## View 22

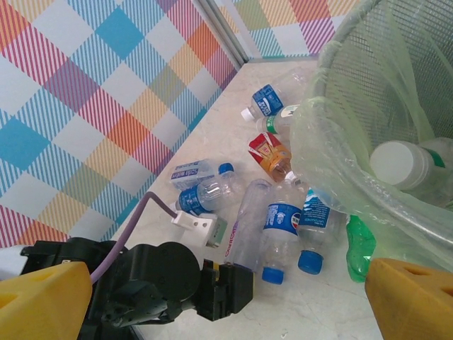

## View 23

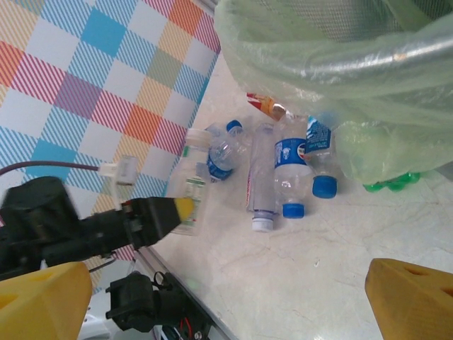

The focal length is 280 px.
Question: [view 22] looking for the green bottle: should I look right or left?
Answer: Right

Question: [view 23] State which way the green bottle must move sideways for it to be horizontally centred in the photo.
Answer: Left

